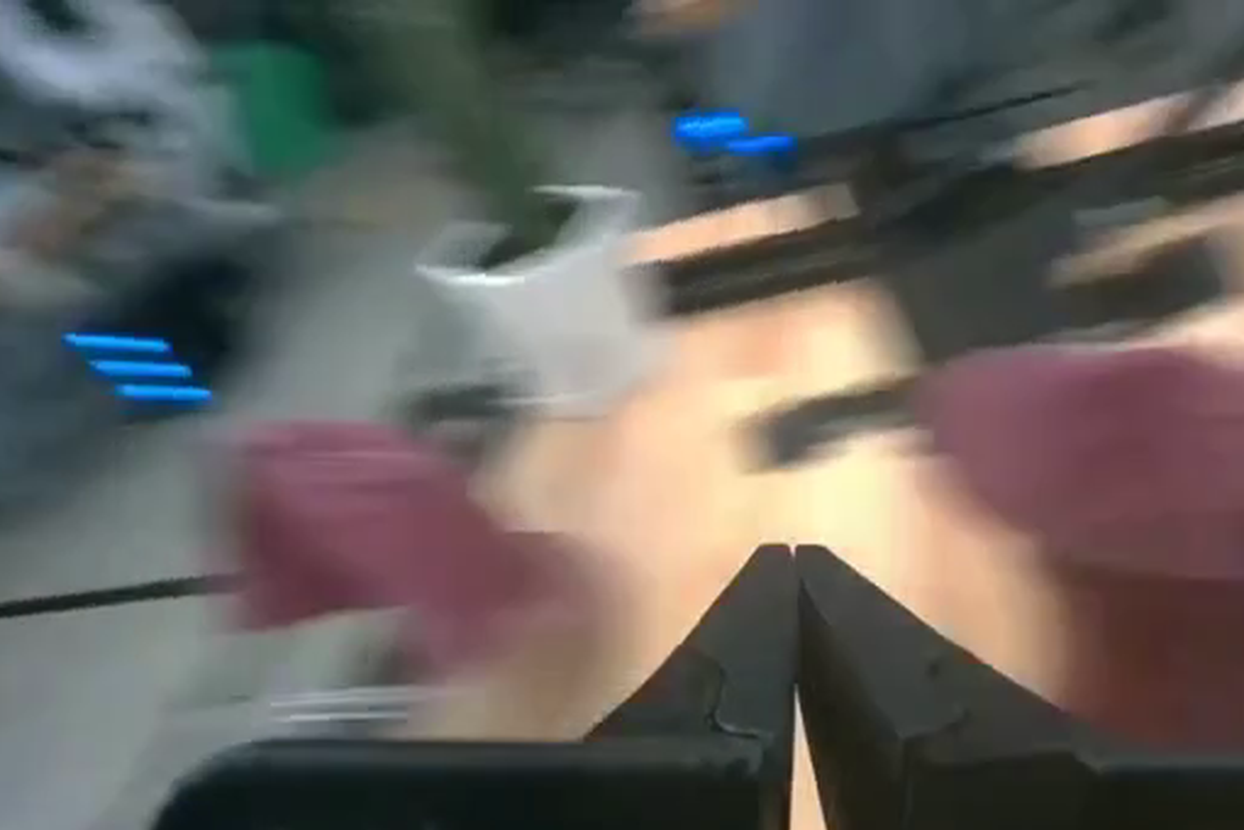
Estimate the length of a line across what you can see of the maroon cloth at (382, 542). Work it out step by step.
Actual span: about 15.4 cm
Opposite edges: (236, 508), (552, 582)
Span in the image = sqrt((552 - 236)^2 + (582 - 508)^2) = 325 px
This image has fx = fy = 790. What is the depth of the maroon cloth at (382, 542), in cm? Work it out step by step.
Depth = focal length * actual span / span in the image = 790 * 15.4 / 325 = 37.4 cm
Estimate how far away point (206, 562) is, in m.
2.417
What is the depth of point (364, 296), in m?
3.614
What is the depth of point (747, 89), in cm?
22.1
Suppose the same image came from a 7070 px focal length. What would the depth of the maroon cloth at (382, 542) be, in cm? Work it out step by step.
Depth = focal length * actual span / span in the image = 7070 * 15.4 / 325 = 335.0 cm
